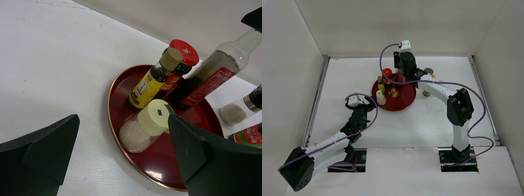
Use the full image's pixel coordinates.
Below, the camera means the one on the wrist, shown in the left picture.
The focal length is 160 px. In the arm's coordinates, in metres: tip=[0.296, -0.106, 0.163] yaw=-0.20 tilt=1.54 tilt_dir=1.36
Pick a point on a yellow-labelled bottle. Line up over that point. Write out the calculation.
Yellow-labelled bottle: at (147, 84)
Where the gripper would land: (86, 161)
Gap right in the picture ≈ 0.070 m
Gap up in the picture ≈ 0.121 m
Picture right, in the arm's axes = (cos(yaw), sin(yaw)) = (cos(-0.20), sin(-0.20)) = (0.980, -0.199)
Picture up, in the arm's axes = (-sin(yaw), cos(yaw)) = (0.199, 0.980)
Move = gap right × picture right + gap up × picture up = 0.070 × (0.980, -0.199) + 0.121 × (0.199, 0.980) = (0.093, 0.105) m
Target = tip + move = (0.296, -0.106) + (0.093, 0.105) = (0.389, -0.001) m
Distance to move = √(0.093² + 0.105²) = 0.140 m
Lined up to begin with (within 0.02 m)? 0.140 ≥ 0.02, so no
